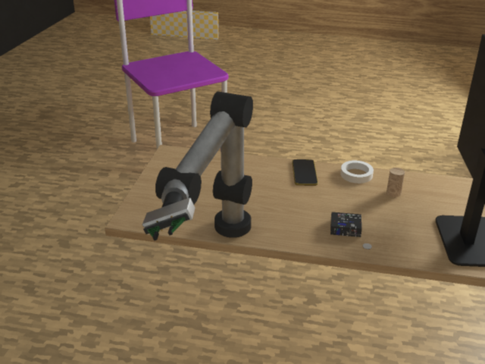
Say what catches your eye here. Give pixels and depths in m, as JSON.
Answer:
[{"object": "phone", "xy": [305, 172], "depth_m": 1.960}, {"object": "cylinder", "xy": [395, 182], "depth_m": 1.827}]

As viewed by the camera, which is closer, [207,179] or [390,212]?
[390,212]

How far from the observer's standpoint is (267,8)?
4.98 m

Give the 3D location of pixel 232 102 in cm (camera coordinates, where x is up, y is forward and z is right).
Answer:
(19.5, 147.6, -2.5)

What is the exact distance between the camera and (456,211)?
1.79 meters

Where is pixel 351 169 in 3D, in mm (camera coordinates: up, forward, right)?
(41, 1994, 361)

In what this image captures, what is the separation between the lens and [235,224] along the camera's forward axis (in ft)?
5.50

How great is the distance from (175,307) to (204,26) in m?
3.04

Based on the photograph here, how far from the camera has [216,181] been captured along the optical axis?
1.62 metres

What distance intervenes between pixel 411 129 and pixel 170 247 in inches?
67.89

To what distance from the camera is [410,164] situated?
3.21 m

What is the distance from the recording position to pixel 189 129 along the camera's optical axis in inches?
138.97

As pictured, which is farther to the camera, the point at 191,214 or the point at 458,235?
the point at 458,235

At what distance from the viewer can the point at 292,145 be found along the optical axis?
336.7cm

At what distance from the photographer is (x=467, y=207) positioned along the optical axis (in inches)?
64.10

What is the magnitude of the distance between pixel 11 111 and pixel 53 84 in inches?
17.25

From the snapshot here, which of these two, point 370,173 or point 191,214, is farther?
point 370,173

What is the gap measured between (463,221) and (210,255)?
1.18m
